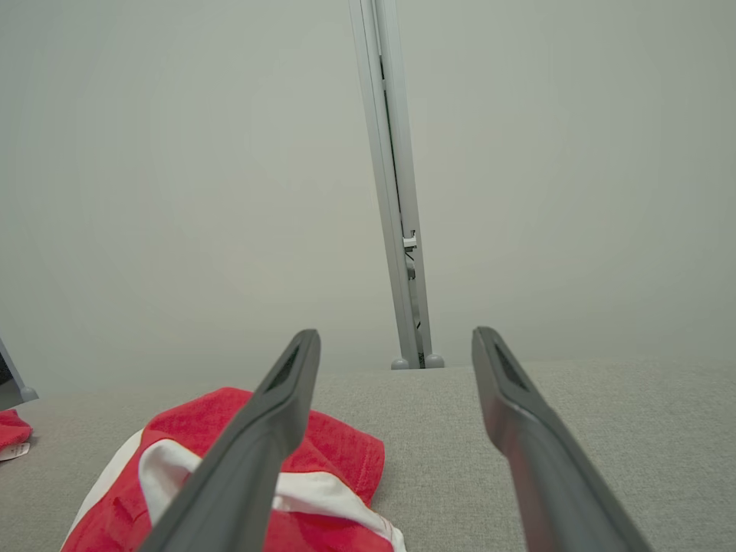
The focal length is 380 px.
> Report the depth value at the spot at pixel <359, 196>. A rough figure will do.
691 millimeters
> The spot at pixel <160, 116> is how far from the camera? A rough figure will do.
695 millimeters
> Checking: how far is the spot at pixel <569, 27> from my camera right now? A rough figure will do.
552 millimeters
> Which one is less deep in the scene, the spot at pixel <64, 177> or the spot at pixel <539, 172>?
The spot at pixel <539, 172>
> How far apart are the spot at pixel <639, 257> and the spot at pixel <64, 177> in real space, point to point? A rough figure will do.
1092 millimeters
> Compute the depth of the spot at pixel <639, 257> in camera coordinates. A rough figure will do.
636 millimeters
> Tell me how far into the scene the spot at pixel <372, 80> sits, measured from the camera. A rough figure will do.
631 millimeters
